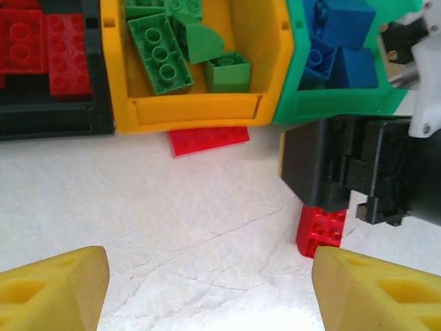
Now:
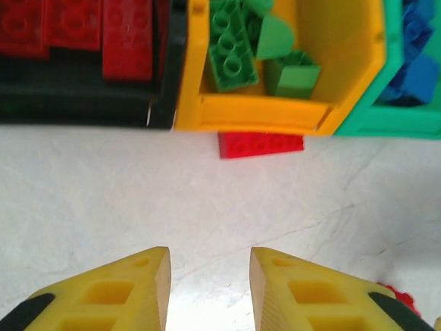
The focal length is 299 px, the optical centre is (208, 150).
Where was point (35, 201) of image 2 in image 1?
[3, 214]
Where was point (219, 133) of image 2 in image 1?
[169, 133]
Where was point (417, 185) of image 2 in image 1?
hidden
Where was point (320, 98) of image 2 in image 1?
[254, 90]
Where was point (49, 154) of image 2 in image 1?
[13, 171]
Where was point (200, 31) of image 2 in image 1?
[112, 41]
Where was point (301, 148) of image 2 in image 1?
[247, 139]
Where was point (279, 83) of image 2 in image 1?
[214, 81]
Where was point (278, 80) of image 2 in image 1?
[212, 79]
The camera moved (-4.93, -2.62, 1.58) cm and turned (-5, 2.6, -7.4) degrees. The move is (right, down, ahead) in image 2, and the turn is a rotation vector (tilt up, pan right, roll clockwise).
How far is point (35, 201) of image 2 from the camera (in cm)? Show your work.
Same point in image 1: (3, 214)
Lens distortion: small
Corrected for the turn = (3, 214) rotated by (5, -2.6, 7.4) degrees = (-20, 161)
Parallax in x = -20 - 35 = -55 px
Pixels from centre = -20 - 208 = -228 px
Depth = (focal length · move right - pixels from centre · move ahead) / parallax = (299 · (-4.93) - (-228) · 1.58) / (-55) = (-1474.07 - (-360.24)) / (-55) = -1113.83 / (-55) = 20.3 cm
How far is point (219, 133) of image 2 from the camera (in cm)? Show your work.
Same point in image 1: (169, 133)
Lens distortion: small
Corrected for the turn = (169, 133) rotated by (5, -2.6, 7.4) degrees = (159, 101)
Parallax in x = 159 - 219 = -60 px
Pixels from centre = 159 - 208 = -49 px
Depth = (focal length · move right - pixels from centre · move ahead) / parallax = (299 · (-4.93) - (-49) · 1.58) / (-60) = (-1474.07 - (-77.42)) / (-60) = -1396.65 / (-60) = 23.3 cm
